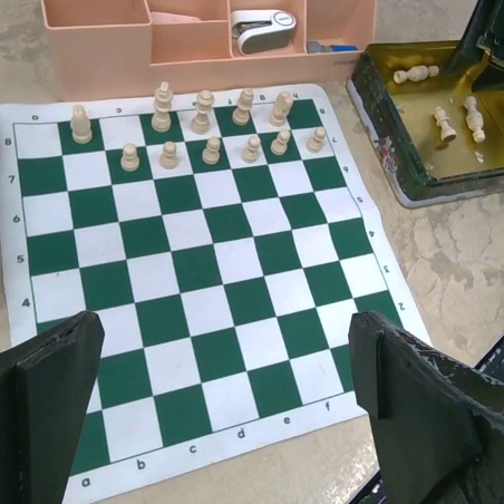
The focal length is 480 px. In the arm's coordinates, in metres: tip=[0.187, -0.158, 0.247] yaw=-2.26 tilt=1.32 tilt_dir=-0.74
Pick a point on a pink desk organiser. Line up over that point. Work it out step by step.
Pink desk organiser: pixel (119, 52)
Spot straight below the gripper: (179, 418)
Gap right in the picture ≈ -0.078 m
Gap up in the picture ≈ 0.287 m
Picture right, in the arm's axes = (cos(yaw), sin(yaw)) = (cos(-2.26), sin(-2.26)) = (-0.636, -0.772)
Picture up, in the arm's axes = (-sin(yaw), cos(yaw)) = (0.772, -0.636)
Move = gap right · picture right + gap up · picture up = -0.078 · (-0.636, -0.772) + 0.287 · (0.772, -0.636) = (0.271, -0.122) m
Goal = tip + move = (0.187, -0.158) + (0.271, -0.122) = (0.458, -0.280) m
Distance to move = √(0.271² + (-0.122)²) = 0.297 m
Lined up before moving (within 0.02 m)? 0.297 ≥ 0.02, so no
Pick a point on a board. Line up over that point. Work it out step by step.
Board: pixel (224, 258)
Spot straight below the gripper: (179, 418)
Gap right in the picture ≈ 0.028 m
Gap up in the picture ≈ 0.131 m
Picture right, in the arm's axes = (cos(yaw), sin(yaw)) = (cos(-2.26), sin(-2.26)) = (-0.636, -0.772)
Picture up, in the arm's axes = (-sin(yaw), cos(yaw)) = (0.772, -0.636)
Move = gap right · picture right + gap up · picture up = 0.028 · (-0.636, -0.772) + 0.131 · (0.772, -0.636) = (0.083, -0.105) m
Goal = tip + move = (0.187, -0.158) + (0.083, -0.105) = (0.270, -0.263) m
Distance to move = √(0.083² + (-0.105)²) = 0.134 m
Lined up before moving (within 0.02 m)? 0.134 ≥ 0.02, so no
